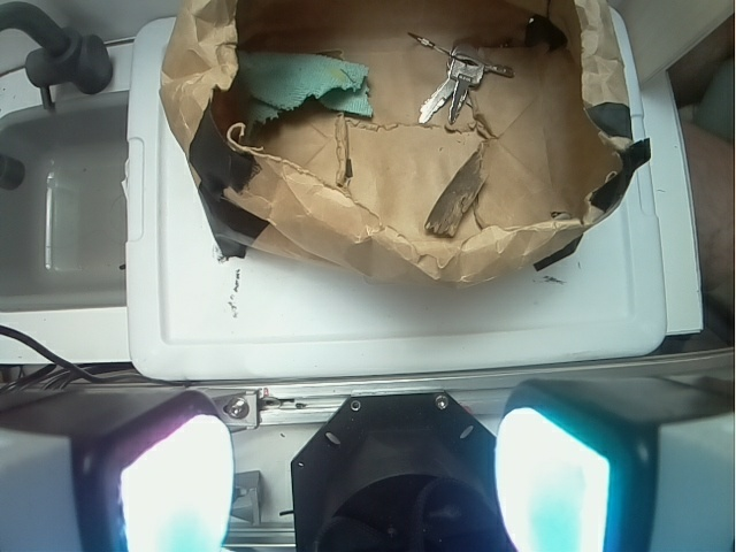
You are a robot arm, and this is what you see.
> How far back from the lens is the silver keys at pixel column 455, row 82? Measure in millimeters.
284 millimeters from the camera.
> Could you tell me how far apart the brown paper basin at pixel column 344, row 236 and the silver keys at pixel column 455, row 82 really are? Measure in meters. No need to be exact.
My estimate is 0.19 meters.
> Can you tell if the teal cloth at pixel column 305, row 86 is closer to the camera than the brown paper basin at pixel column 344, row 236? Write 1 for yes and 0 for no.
0
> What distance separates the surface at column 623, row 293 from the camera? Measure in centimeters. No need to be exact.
Close to 28 centimeters.
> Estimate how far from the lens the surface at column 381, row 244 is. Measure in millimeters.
169 millimeters, roughly.
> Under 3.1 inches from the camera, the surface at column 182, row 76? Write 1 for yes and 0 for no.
0
